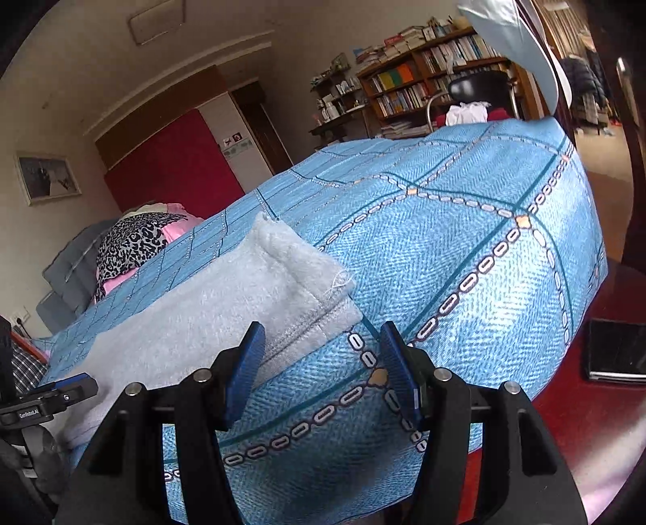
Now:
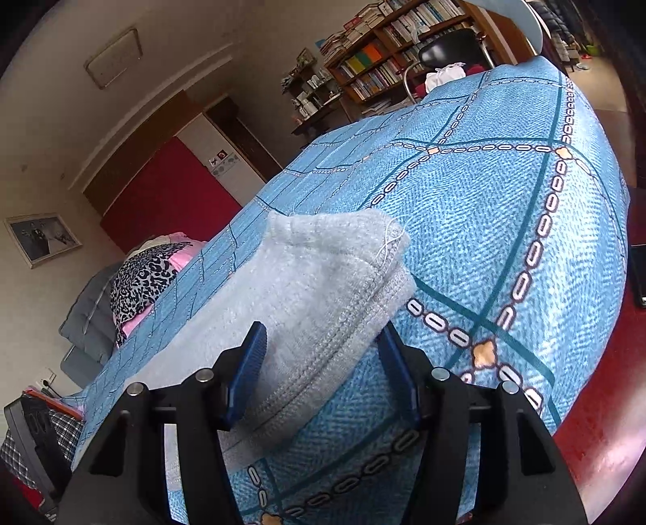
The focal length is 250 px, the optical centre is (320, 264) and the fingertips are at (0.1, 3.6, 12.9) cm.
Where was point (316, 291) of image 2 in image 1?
[275, 303]
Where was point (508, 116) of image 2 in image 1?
[490, 173]
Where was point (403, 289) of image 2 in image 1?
[341, 314]
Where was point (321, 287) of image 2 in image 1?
[279, 302]
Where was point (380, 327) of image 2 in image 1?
[314, 341]
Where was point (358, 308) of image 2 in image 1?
[301, 327]
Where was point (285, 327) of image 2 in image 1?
[243, 321]
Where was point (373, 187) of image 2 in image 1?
[347, 214]
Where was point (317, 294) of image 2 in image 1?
[275, 305]
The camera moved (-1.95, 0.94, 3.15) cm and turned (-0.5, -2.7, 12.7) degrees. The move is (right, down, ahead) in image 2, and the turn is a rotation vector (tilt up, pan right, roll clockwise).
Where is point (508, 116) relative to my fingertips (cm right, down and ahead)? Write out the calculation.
Match in image 1: (490, 173)
Lens distortion: too large to triangulate
Depth by eye ≈ 13.8 cm
Right of the camera ≈ 16.1 cm
Down from the camera ≈ -12.7 cm
From the fingertips = (right, down, depth) - fingertips = (16.1, -12.7, 13.8) - (0.1, 3.6, 12.9) = (16.0, -16.3, 0.9) cm
Between the fingers? no
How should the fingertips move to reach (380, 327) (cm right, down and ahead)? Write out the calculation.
Match in image 1: (314, 341)
Lens distortion: too large to triangulate
Depth by eye ≈ 11.0 cm
Right of the camera ≈ 2.8 cm
Down from the camera ≈ 2.9 cm
From the fingertips = (right, down, depth) - fingertips = (2.8, 2.9, 11.0) - (0.1, 3.6, 12.9) = (2.7, -0.7, -1.9) cm
Between the fingers? maybe
